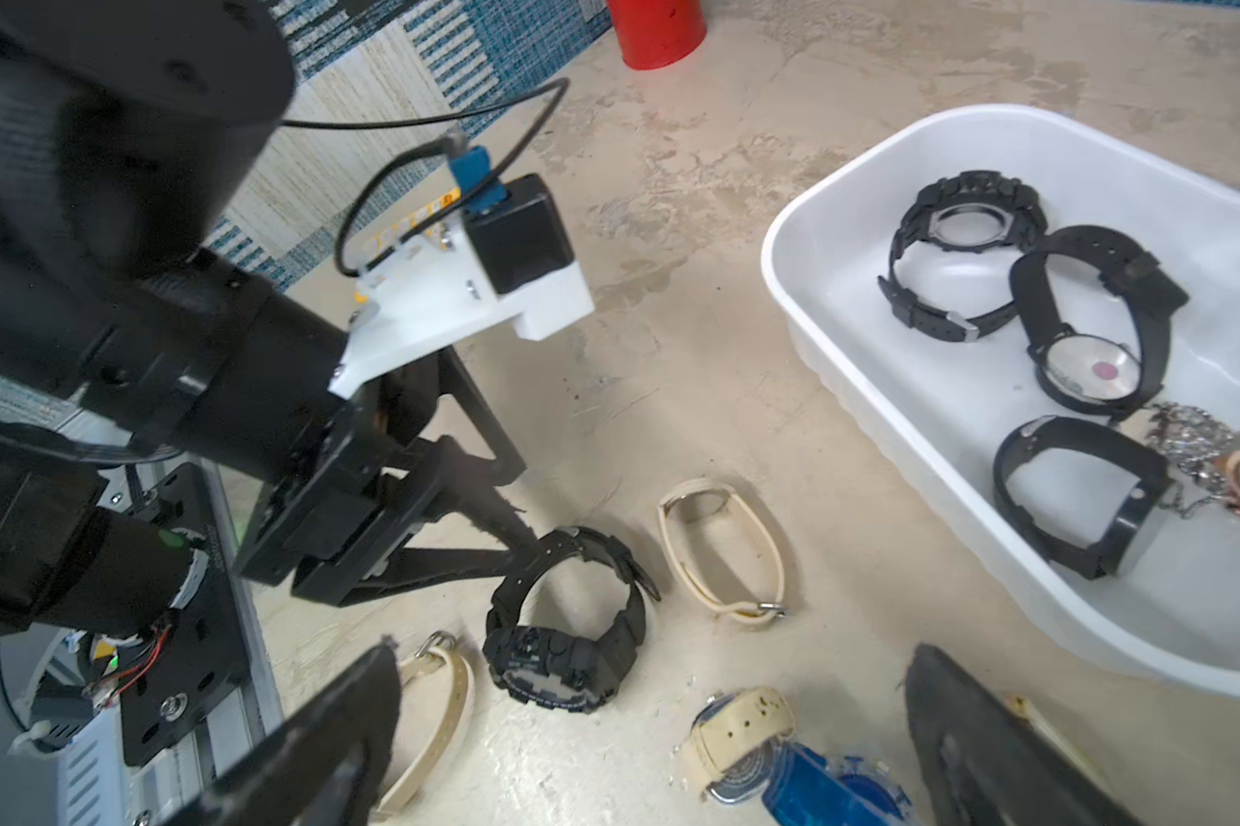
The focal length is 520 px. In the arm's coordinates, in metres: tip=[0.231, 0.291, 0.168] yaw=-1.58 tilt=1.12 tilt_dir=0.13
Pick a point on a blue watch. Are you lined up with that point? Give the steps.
Blue watch: at (818, 792)
Going straight down, the gripper lands at: (742, 737)
Offset right in the picture: about 0.023 m
Offset up in the picture: about -0.014 m
Picture right, in the arm's axes = (cos(yaw), sin(yaw)) = (cos(-1.58), sin(-1.58)) = (-0.009, -1.000)
Picture up, in the arm's axes = (-sin(yaw), cos(yaw)) = (1.000, -0.009)
Move = offset right * picture right + offset up * picture up = 0.023 * (-0.009, -1.000) + (-0.014) * (1.000, -0.009) = (-0.014, -0.023) m
Goal = tip + move = (0.231, 0.291) + (-0.014, -0.023) = (0.217, 0.268) m
Length of the move = sqrt((-0.014)^2 + (-0.023)^2) = 0.027 m
Lined up (within 0.02 m)? 0.027 >= 0.02, so no
